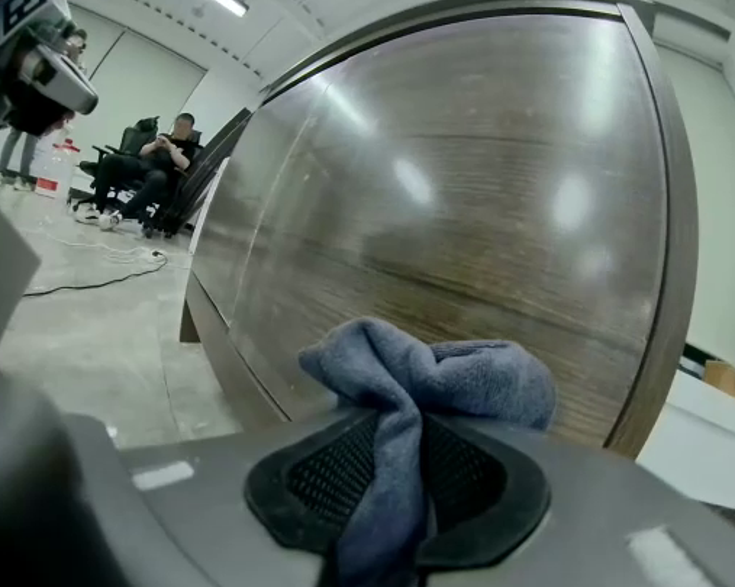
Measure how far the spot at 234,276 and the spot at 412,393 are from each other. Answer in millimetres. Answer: 284mm or so.
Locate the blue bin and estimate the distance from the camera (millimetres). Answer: I don't see a blue bin.
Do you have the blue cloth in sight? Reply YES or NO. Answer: YES
